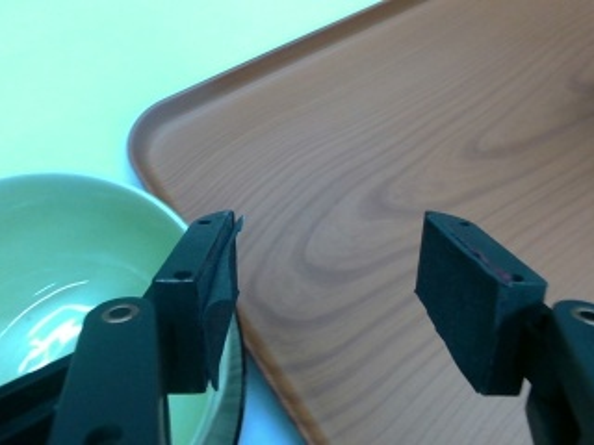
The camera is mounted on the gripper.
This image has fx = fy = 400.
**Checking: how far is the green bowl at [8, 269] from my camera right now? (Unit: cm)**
About 15.4 cm.

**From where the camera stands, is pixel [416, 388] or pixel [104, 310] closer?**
Pixel [104, 310].

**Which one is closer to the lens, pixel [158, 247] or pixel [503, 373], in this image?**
Pixel [503, 373].

